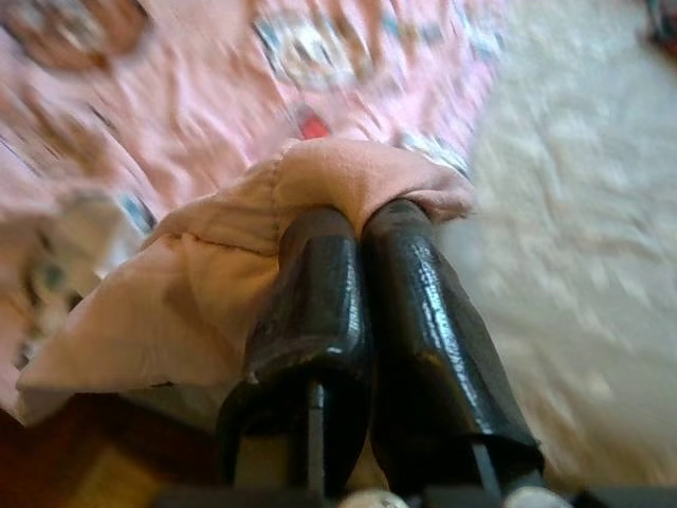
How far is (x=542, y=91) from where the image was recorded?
0.741 meters

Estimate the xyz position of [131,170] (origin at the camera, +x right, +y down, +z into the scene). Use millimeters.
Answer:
(-199, -75, 403)

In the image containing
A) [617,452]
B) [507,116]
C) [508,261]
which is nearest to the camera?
[617,452]

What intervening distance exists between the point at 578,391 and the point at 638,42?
83.0 centimetres

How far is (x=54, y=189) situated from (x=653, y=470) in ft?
1.944

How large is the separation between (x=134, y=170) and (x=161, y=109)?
9.4cm

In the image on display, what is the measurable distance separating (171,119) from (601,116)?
69.7 cm

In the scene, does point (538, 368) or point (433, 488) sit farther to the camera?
point (538, 368)

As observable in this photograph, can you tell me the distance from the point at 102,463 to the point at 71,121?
28.06 inches

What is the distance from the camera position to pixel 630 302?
0.480 meters

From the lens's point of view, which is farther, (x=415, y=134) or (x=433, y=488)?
(x=415, y=134)

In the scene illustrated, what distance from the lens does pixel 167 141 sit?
43.8cm

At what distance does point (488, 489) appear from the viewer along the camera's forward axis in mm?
61

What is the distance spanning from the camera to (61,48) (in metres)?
0.534

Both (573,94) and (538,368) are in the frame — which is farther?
(573,94)

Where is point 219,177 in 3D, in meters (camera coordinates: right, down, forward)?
(-0.126, -0.077, 0.448)

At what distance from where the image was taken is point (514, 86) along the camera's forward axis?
73.5cm

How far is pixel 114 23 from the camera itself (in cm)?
58.0

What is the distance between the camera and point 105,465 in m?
0.820

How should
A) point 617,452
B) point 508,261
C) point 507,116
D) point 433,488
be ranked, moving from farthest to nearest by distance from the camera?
point 507,116 > point 508,261 > point 617,452 > point 433,488

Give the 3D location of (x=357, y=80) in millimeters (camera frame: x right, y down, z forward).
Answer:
(27, -235, 587)

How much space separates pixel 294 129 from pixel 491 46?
1.502ft

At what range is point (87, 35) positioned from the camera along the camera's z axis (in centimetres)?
56.0
